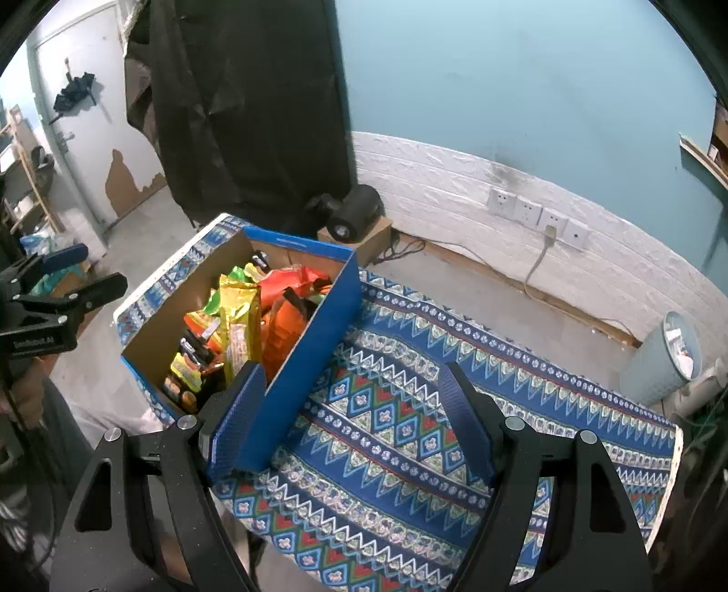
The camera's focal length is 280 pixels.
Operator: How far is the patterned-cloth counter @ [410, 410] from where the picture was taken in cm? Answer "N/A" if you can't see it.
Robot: 33.0
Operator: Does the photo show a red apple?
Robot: no
